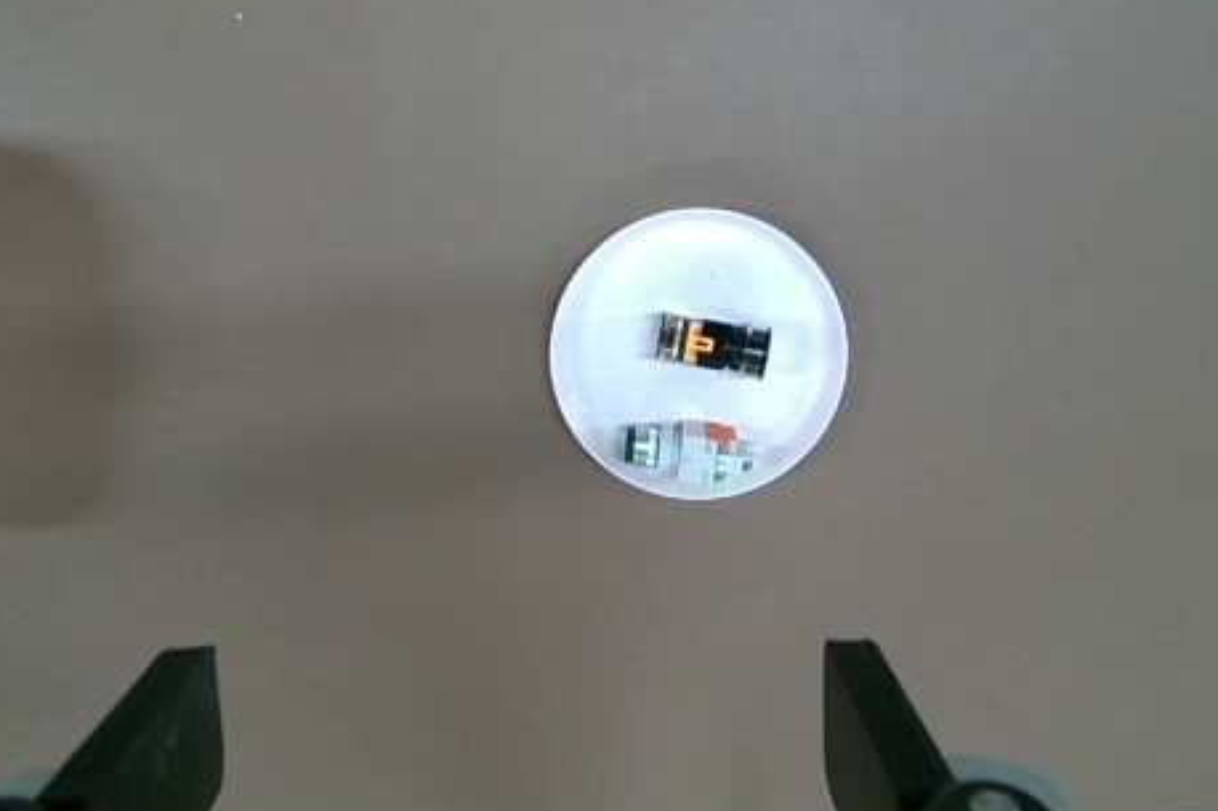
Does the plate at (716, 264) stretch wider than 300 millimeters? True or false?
False.
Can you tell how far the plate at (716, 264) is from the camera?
The camera is 65.0 centimeters from the plate at (716, 264).
